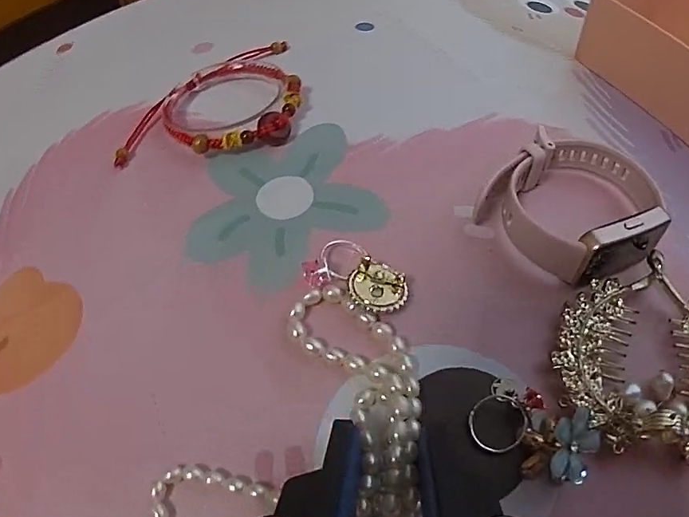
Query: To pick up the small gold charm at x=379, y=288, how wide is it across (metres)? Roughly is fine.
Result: 0.02 m
